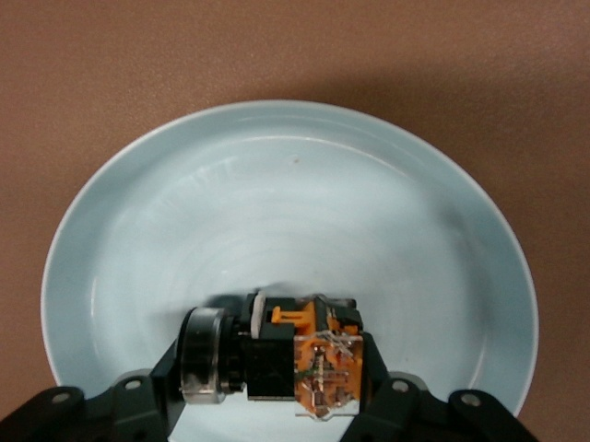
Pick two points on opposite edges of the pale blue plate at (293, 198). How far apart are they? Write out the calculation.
Actual span ~ 16.6 cm
Edge pixels: (53, 242), (525, 262)
Span in the image = sqrt((525 - 53)**2 + (262 - 242)**2) = 472 px
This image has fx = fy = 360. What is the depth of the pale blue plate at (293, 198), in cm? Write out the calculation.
Depth = focal length * actual span / span in the image = 360 * 16.6 / 472 = 12.7 cm
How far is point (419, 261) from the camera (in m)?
0.14
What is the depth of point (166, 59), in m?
0.13
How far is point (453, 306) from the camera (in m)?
0.14
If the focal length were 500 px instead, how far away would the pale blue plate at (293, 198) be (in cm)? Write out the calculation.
Depth = focal length * actual span / span in the image = 500 * 16.6 / 472 = 17.6 cm
